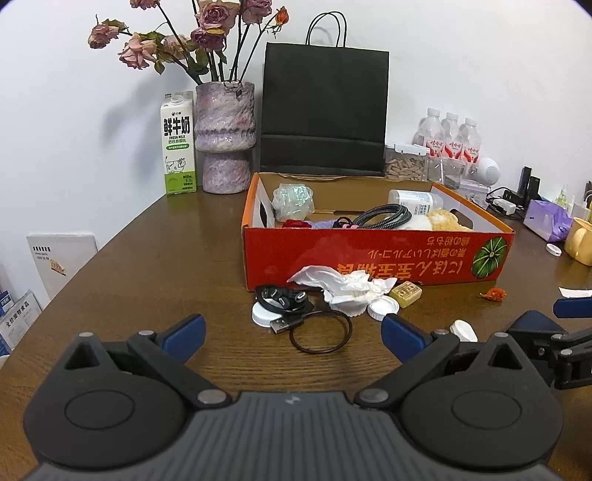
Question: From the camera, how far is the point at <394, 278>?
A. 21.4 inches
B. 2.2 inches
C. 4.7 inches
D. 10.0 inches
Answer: D

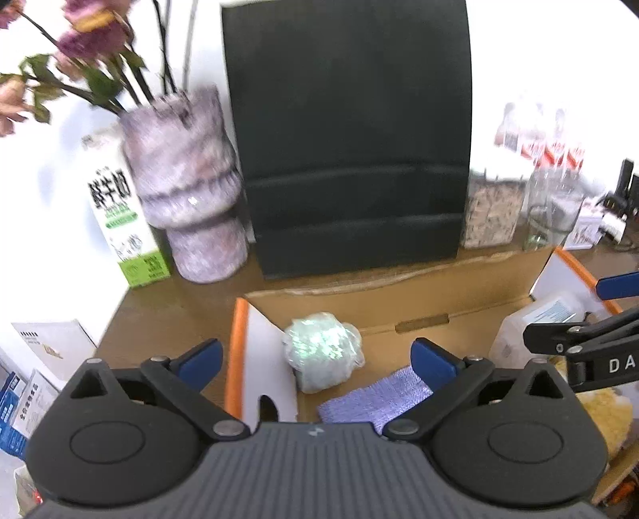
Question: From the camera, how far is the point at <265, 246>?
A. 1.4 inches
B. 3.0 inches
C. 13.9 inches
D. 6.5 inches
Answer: C

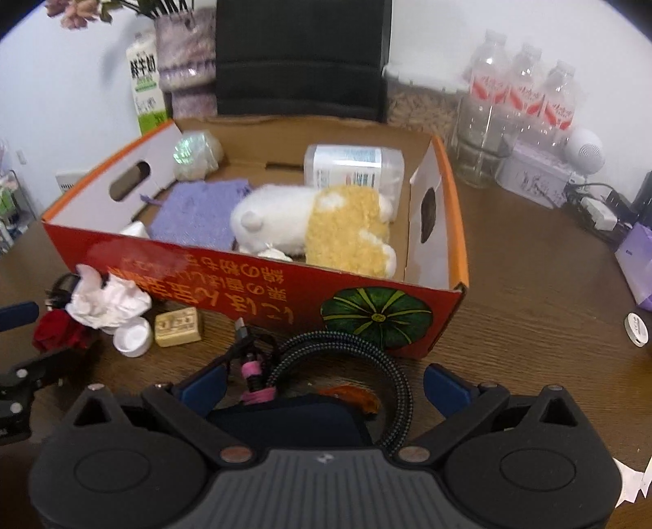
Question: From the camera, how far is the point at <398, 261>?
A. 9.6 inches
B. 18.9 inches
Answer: A

